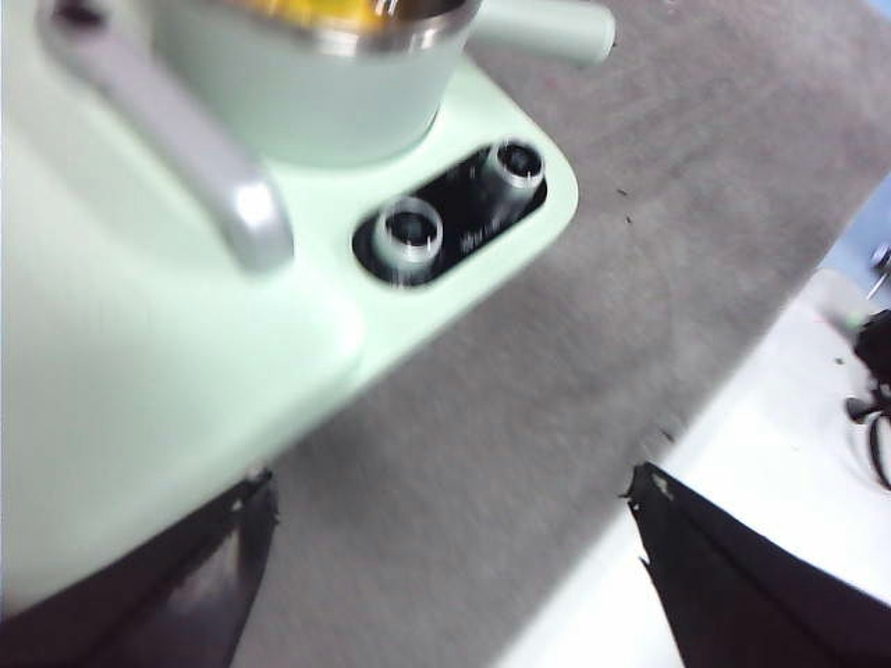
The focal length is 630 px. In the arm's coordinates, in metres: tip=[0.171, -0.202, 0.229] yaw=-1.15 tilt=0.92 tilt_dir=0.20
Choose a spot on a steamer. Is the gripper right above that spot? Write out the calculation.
Steamer: at (322, 84)
Where the gripper would land: (339, 617)
Error right in the picture ≈ -0.041 m
Error up in the picture ≈ 0.198 m
Picture right, in the arm's axes = (cos(yaw), sin(yaw)) = (cos(-1.15), sin(-1.15)) = (0.408, -0.913)
Picture up, in the arm's axes = (-sin(yaw), cos(yaw)) = (0.913, 0.408)
Move = error right × picture right + error up × picture up = -0.041 × (0.408, -0.913) + 0.198 × (0.913, 0.408) = (0.164, 0.118) m
Goal = tip + move = (0.171, -0.202) + (0.164, 0.118) = (0.335, -0.084) m
Distance to move = √(0.164² + 0.118²) = 0.202 m
Lined up (within 0.02 m)? 0.202 ≥ 0.02, so no
